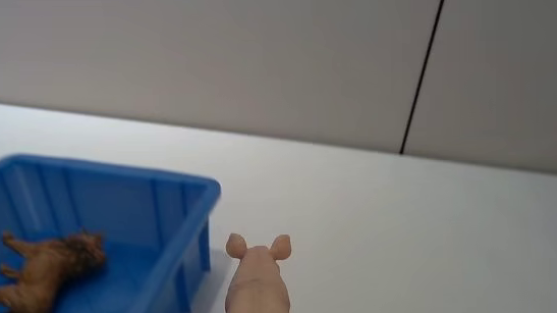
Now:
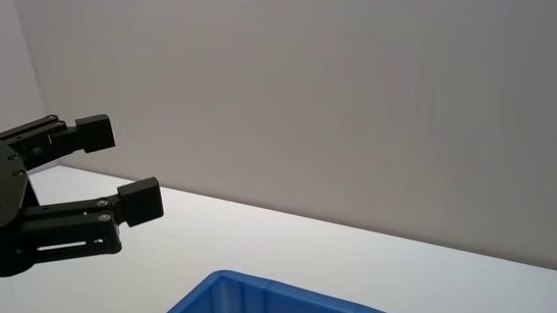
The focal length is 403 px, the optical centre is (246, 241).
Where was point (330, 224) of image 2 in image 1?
[155, 123]
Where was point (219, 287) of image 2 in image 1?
[14, 172]
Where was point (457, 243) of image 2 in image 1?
[273, 131]
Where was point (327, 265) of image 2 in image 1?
[150, 159]
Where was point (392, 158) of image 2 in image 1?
[205, 48]
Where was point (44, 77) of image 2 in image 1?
out of view
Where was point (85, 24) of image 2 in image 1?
out of view
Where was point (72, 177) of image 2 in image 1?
out of view
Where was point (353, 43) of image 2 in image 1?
out of view
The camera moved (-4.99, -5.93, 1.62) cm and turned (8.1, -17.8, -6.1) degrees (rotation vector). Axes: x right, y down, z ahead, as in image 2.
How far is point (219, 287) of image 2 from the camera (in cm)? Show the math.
Same point in image 1: (14, 172)
Lens distortion: small
With the camera's turn undone = (14, 172) rotated by (-8.1, 17.8, 6.1) degrees = (166, 219)
Disparity in y = 219 − 287 = -68 px
Pixels from centre = 219 − 241 = -22 px
Depth = (focal length × move down − pixels from centre × move ahead) ÷ disparity = (403 × (-5.93) − (-22) × 1.62) ÷ (-68) = (-2389.79 − (-35.64)) ÷ (-68) = -2354.15 ÷ (-68) = 34.6 cm
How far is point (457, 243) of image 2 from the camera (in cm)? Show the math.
Same point in image 1: (273, 131)
Lens distortion: small
With the camera's turn undone = (273, 131) rotated by (-8.1, 17.8, 6.1) degrees = (412, 195)
Disparity in y = 195 − 243 = -48 px
Pixels from centre = 195 − 241 = -46 px
Depth = (focal length × move down − pixels from centre × move ahead) ÷ disparity = (403 × (-5.93) − (-46) × 1.62) ÷ (-48) = (-2389.79 − (-74.52)) ÷ (-48) = -2315.27 ÷ (-48) = 48.2 cm
